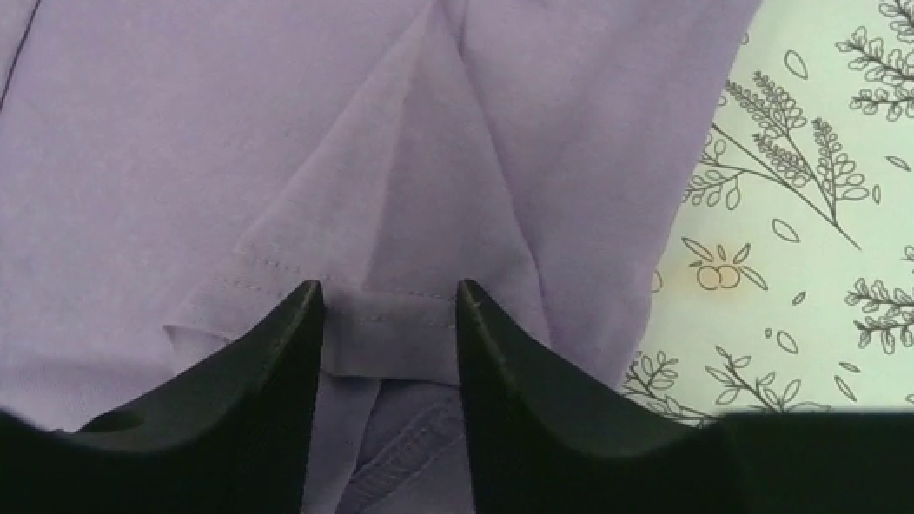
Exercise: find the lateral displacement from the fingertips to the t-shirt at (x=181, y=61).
left by 2.0 in

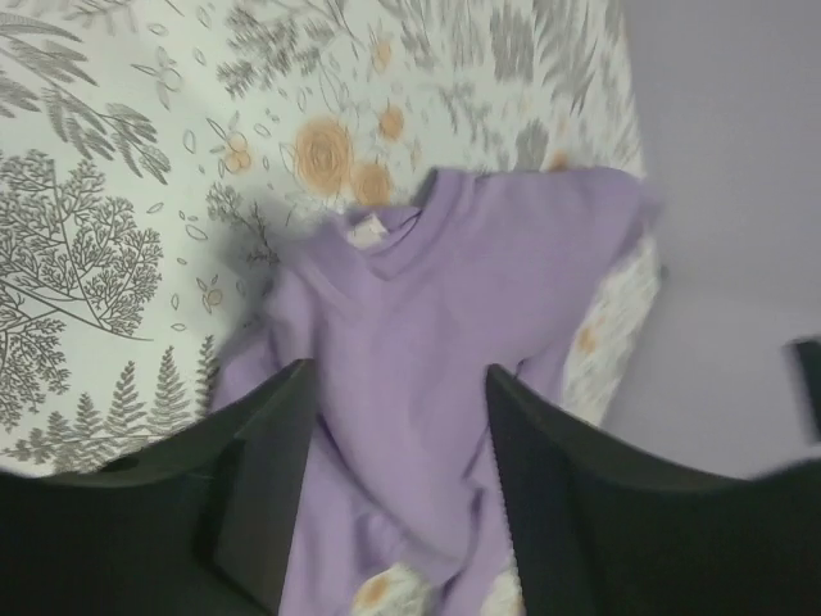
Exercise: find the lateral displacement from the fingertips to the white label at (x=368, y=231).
left by 0.6 in

